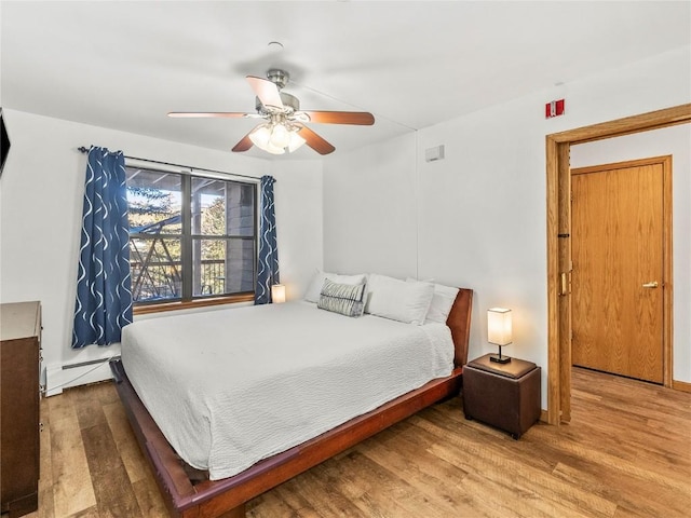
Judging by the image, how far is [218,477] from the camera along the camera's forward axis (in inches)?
62.3

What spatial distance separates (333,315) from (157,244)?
2.28 m

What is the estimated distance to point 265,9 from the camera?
173 centimetres

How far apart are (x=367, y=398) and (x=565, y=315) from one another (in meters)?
1.71

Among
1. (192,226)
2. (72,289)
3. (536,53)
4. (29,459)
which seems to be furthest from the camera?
(192,226)

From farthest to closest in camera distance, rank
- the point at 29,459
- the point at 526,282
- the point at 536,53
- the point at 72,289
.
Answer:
the point at 72,289
the point at 526,282
the point at 536,53
the point at 29,459

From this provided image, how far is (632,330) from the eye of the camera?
11.4 ft

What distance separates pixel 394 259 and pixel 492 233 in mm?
1144

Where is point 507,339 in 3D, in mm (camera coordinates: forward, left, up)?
(2711, -1273, -630)

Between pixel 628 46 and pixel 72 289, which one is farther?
pixel 72 289

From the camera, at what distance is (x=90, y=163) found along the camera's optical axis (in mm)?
3291

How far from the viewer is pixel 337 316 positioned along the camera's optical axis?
3.20 m

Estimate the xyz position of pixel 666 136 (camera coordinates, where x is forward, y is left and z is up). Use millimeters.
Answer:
(3232, -3001, 1145)

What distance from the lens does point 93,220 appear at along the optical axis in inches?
130

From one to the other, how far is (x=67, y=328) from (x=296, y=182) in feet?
9.82

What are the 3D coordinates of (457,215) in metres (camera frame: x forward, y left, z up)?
(3.26, -1.05, 0.41)

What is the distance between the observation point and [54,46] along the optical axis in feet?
6.75

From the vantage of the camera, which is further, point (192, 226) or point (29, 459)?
point (192, 226)

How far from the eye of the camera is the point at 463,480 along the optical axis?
2000 mm

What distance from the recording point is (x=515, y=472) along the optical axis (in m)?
2.07

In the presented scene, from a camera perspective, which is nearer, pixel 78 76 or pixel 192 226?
pixel 78 76

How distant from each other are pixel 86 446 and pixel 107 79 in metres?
2.54

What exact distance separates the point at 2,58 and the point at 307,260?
334 cm
